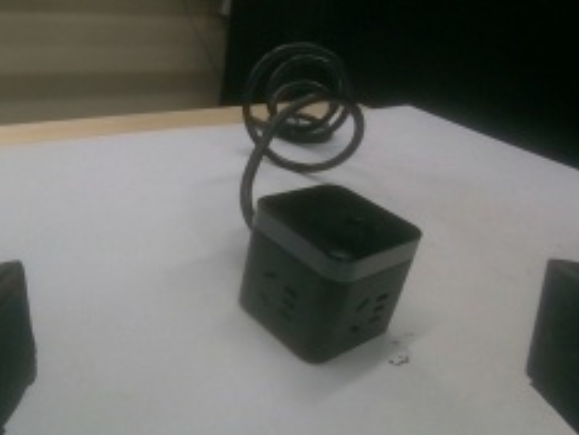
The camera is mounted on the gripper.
estimated depth of the black cube-shaped power socket - 0.218 metres
gripper opening for the black cube-shaped power socket - 0.074 metres
